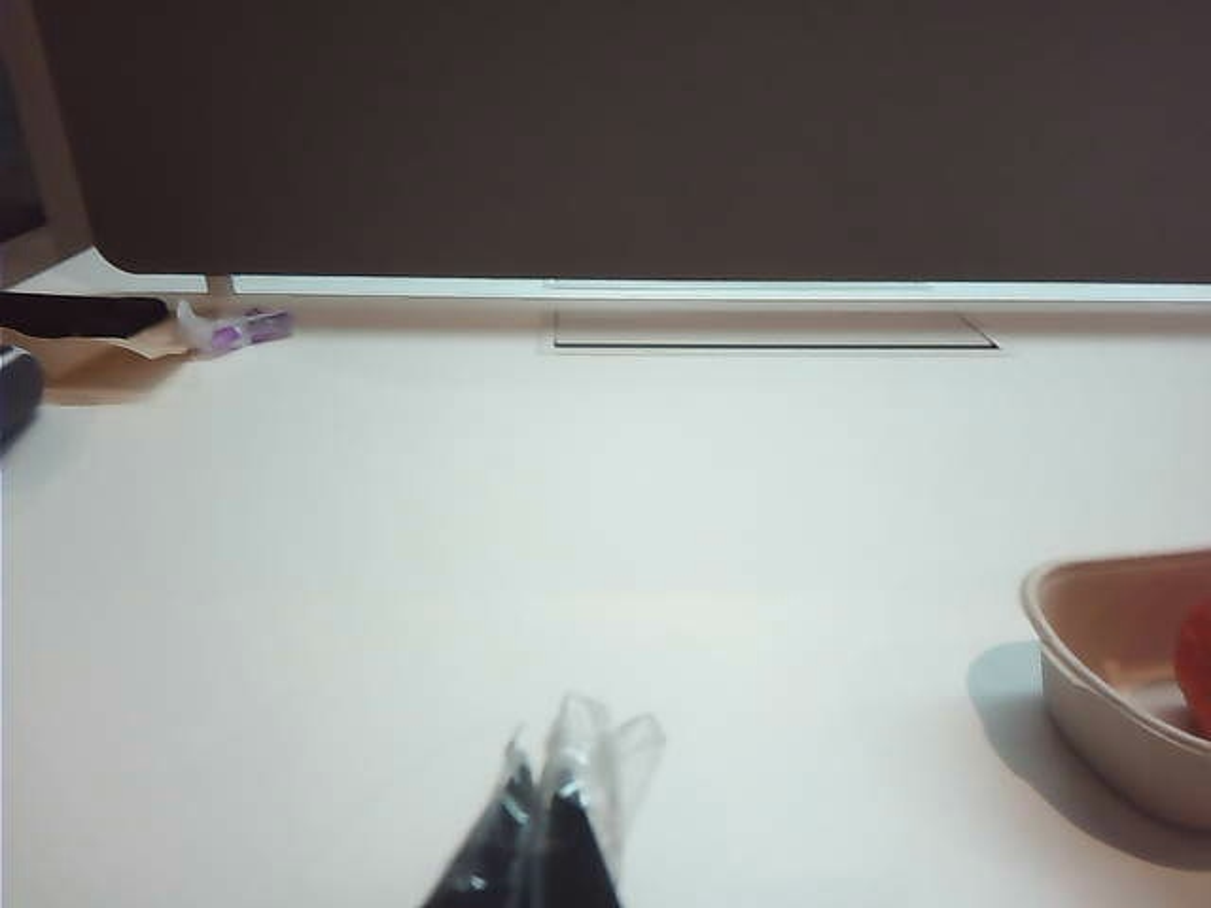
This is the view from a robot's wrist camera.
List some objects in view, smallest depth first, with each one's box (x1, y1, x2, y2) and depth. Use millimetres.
- beige bowl: [1022, 550, 1211, 829]; 352 mm
- brown paper: [0, 316, 189, 384]; 619 mm
- dark gray divider panel: [36, 0, 1211, 282]; 748 mm

